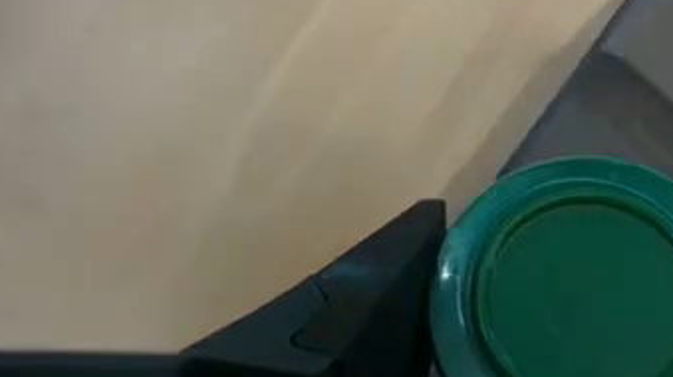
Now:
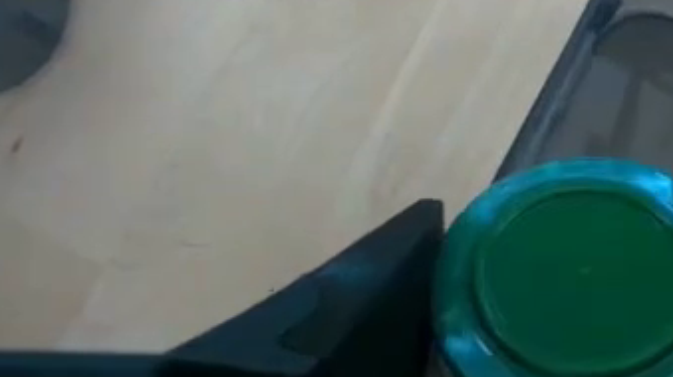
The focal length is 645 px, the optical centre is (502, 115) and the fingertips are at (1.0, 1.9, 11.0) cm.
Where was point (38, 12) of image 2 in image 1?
out of view
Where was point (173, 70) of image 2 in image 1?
[33, 17]
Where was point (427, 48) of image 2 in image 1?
[320, 27]
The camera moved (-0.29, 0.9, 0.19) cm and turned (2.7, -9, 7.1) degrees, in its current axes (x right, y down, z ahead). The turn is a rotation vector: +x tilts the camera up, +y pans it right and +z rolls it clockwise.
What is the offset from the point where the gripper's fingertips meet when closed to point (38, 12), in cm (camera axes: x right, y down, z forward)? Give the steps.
In image 1: out of view, so can't triangulate
Depth ≈ 18.9 cm
Right of the camera ≈ -13.8 cm
Down from the camera ≈ -3.1 cm
Offset = (right, down, depth) − fingertips = (-13.8, -3.1, 18.9) − (1.0, 1.9, 11.0) = (-14.8, -5.0, 7.9) cm
Between the fingers? no
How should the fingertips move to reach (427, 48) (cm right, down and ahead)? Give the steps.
In image 1: (320, 27)
Lens distortion: small
Without the rotation = (320, 27) rotated by (-2.7, 9, -7.1) degrees = (419, 76)
Disparity in y = 76 − 48 = 28 px
Pixels from centre = 76 − 115 = -39 px
Depth = (focal length × move down − pixels from centre × move ahead) / disparity = (645 × 0.9 − (-39) × 0.19) / 28 = (580.5 − (-7.41)) / 28 = 587.91 / 28 = 21.0 cm
Right of the camera = (x − centre x) × depth / focal length = (427 − 502) × 21.0 / 645 = -2.4 cm
Down from the camera = (y − centre y) × depth / focal length = (48 − 115) × 21.0 / 645 = -2.2 cm
Offset = (right, down, depth) − fingertips = (-2.4, -2.2, 21.0) − (1.0, 1.9, 11.0) = (-3.4, -4.1, 10.0) cm
Between the fingers? no
